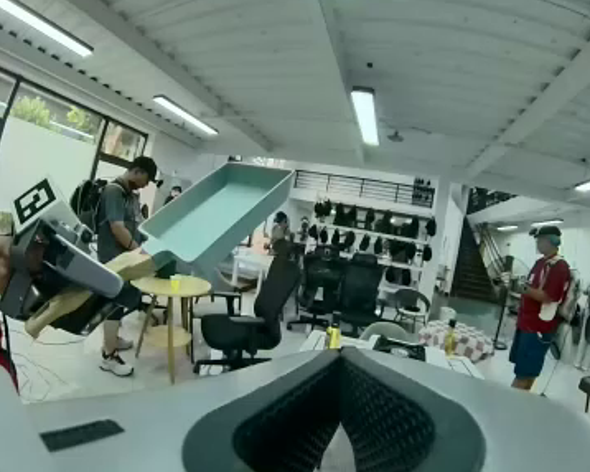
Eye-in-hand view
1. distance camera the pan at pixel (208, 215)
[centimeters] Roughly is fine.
41 centimeters.
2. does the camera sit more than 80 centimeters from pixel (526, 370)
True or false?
True.
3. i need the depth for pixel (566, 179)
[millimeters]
2533 millimeters.
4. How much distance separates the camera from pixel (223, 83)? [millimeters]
2853 millimeters.
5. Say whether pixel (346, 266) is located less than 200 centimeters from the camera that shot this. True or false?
False.
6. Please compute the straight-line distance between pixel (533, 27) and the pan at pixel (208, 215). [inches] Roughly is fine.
87 inches.
